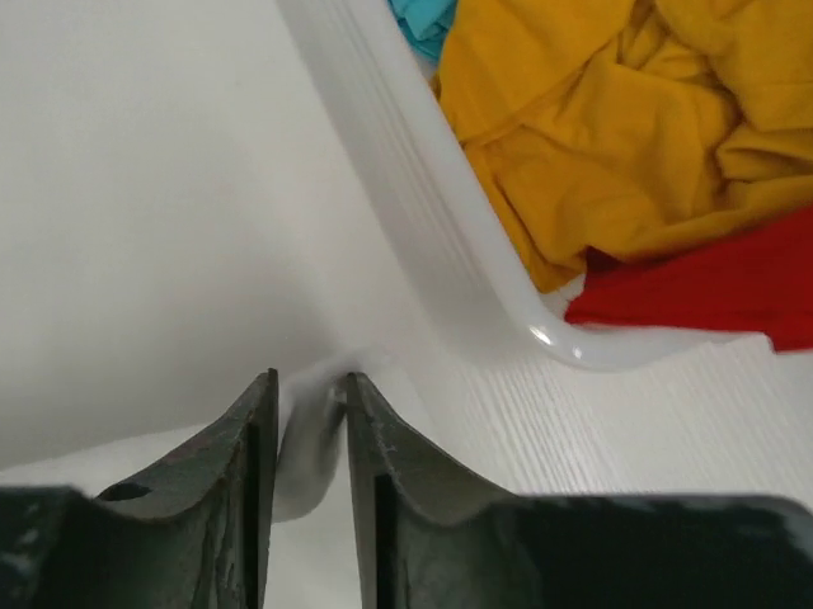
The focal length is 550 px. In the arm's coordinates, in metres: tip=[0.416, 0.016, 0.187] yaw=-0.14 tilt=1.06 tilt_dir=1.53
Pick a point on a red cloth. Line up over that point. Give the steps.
Red cloth: pixel (752, 273)
Spot straight below the gripper: (365, 397)
Gap right in the picture ≈ 0.152 m
Gap up in the picture ≈ 0.043 m
Picture right, in the arm's axes = (cos(yaw), sin(yaw)) = (cos(-0.14), sin(-0.14)) = (0.990, -0.140)
Picture up, in the arm's axes = (-sin(yaw), cos(yaw)) = (0.140, 0.990)
Move = gap right * picture right + gap up * picture up = 0.152 * (0.990, -0.140) + 0.043 * (0.140, 0.990) = (0.157, 0.021) m
Goal = tip + move = (0.416, 0.016) + (0.157, 0.021) = (0.573, 0.037) m
Distance to move = sqrt(0.157^2 + 0.021^2) = 0.158 m
Lined up already (within 0.02 m)? 0.158 >= 0.02, so no
